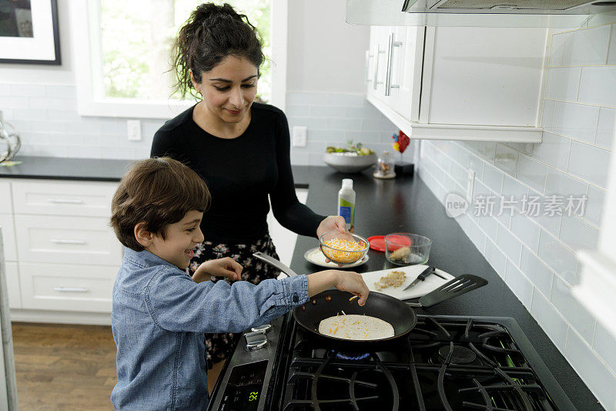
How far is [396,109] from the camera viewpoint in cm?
187

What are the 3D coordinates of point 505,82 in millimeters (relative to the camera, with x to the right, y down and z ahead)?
(530, -328, 1461)

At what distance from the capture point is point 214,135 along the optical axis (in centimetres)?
176

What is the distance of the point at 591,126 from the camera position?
114cm

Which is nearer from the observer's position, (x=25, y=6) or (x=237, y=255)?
(x=237, y=255)

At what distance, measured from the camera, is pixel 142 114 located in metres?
3.45

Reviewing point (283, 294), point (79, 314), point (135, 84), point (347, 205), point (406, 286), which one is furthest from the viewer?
point (135, 84)

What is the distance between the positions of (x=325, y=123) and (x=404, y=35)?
5.58 ft

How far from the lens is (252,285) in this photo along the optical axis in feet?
3.63

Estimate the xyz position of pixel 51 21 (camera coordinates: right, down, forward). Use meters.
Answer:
(-1.56, -1.12, 3.33)

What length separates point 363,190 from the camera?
2.89 metres

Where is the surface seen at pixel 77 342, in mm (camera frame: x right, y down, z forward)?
(-1324, 787, 3127)

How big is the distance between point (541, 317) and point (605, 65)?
63 centimetres

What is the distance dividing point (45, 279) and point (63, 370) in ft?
2.02

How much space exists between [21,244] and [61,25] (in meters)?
1.36

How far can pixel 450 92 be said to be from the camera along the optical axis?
4.94 feet

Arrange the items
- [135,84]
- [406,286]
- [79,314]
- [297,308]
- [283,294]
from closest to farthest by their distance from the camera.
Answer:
1. [283,294]
2. [297,308]
3. [406,286]
4. [79,314]
5. [135,84]

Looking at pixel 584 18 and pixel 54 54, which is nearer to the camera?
pixel 584 18

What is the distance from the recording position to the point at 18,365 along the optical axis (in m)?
2.88

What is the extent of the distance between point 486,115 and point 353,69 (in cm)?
200

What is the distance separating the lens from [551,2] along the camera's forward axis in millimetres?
1023

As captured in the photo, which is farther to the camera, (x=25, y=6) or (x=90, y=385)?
(x=25, y=6)

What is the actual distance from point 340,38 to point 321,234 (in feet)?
6.43
